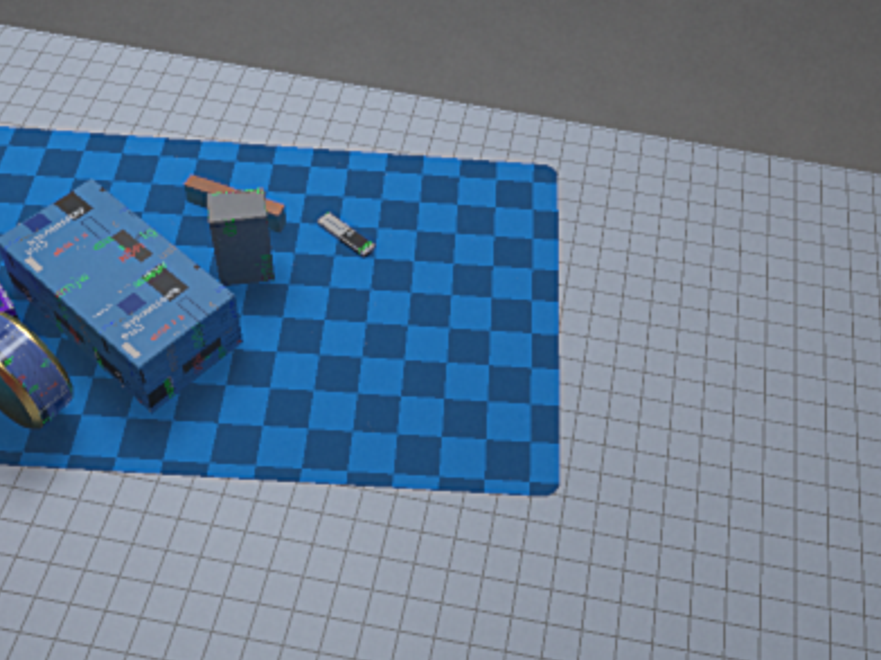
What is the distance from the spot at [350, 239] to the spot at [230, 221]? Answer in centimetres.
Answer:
11.7
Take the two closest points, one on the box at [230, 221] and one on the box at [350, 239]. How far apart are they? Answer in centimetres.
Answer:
4.6
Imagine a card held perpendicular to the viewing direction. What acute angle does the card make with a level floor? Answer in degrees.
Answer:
35
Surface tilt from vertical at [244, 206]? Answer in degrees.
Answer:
89
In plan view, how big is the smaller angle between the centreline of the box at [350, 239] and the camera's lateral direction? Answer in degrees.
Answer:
41
